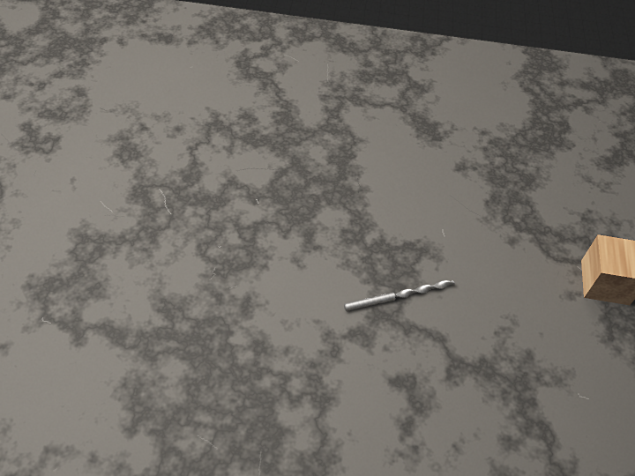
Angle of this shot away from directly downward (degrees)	36
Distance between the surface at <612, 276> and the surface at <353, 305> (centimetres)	13
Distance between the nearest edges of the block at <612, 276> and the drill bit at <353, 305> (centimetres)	7
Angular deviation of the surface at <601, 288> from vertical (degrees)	0
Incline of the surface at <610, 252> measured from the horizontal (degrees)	0
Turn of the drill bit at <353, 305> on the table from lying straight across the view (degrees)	17
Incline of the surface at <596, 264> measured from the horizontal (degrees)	88
